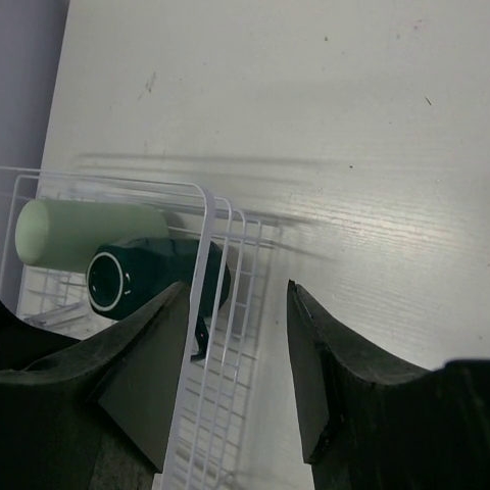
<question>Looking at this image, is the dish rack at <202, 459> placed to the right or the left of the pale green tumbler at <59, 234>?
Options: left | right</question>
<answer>right</answer>
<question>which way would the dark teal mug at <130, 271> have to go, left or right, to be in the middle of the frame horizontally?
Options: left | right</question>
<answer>right</answer>
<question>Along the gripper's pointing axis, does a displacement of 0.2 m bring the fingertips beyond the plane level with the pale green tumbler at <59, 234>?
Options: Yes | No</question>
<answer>Yes</answer>
